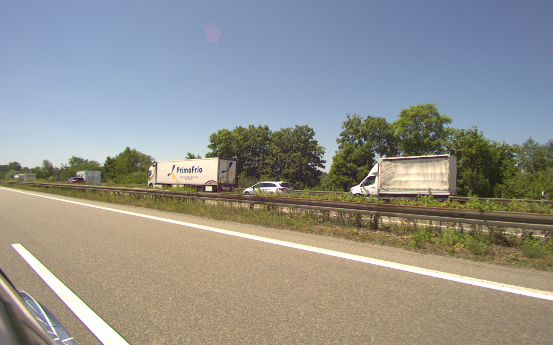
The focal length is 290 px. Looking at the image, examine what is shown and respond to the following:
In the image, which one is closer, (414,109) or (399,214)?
(399,214)

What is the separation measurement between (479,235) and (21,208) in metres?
18.1

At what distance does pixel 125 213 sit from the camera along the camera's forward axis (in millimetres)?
11719

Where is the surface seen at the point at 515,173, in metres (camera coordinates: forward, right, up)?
(25.43, 21.50, -0.14)

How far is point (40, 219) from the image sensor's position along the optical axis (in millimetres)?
10224

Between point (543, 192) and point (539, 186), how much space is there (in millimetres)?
515

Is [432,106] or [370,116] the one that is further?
[370,116]

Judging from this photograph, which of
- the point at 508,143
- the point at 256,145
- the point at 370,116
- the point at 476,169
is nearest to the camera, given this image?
the point at 476,169

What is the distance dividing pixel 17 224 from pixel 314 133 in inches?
1371

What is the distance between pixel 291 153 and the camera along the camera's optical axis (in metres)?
40.1

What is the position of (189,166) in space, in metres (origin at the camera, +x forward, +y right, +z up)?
(34.55, -9.98, 0.63)

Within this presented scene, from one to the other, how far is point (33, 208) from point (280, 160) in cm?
2980

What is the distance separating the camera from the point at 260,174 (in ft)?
145

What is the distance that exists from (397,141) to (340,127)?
7.43 metres

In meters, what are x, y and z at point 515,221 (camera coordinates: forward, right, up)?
(5.59, 4.73, -0.95)

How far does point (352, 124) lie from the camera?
35.7 metres

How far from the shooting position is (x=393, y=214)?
7.15 m

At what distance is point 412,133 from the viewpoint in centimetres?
2893

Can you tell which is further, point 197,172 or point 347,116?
point 347,116

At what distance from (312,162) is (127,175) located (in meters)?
58.1

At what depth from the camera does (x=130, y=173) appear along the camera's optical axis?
3101 inches

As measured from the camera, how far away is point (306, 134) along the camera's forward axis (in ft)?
131

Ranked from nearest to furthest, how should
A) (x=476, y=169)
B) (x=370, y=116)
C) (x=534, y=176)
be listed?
(x=476, y=169) → (x=534, y=176) → (x=370, y=116)
